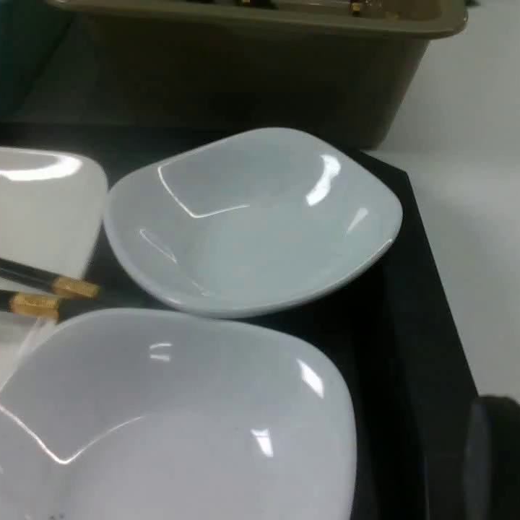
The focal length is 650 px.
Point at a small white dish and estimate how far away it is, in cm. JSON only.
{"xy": [253, 221], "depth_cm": 34.1}
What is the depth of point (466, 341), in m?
0.30
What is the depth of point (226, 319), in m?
0.26
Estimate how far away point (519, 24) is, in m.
0.60
